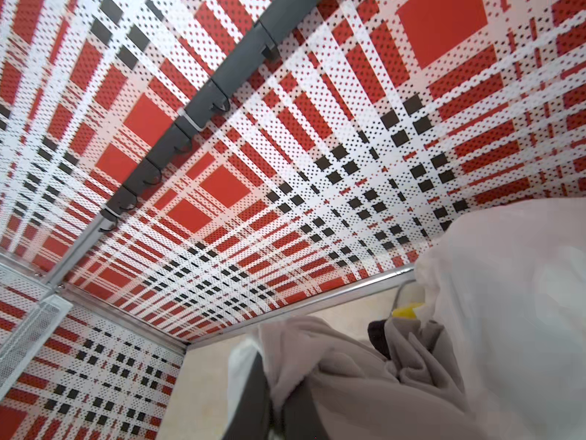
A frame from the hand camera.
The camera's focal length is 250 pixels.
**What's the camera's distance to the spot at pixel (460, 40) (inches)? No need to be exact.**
11

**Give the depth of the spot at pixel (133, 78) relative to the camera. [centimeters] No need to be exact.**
32

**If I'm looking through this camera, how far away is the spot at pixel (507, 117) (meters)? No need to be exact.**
0.33

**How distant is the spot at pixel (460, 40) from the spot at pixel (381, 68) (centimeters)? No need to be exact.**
8

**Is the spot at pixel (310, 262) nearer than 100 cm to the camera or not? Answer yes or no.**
yes

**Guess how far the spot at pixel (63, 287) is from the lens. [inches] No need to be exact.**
27

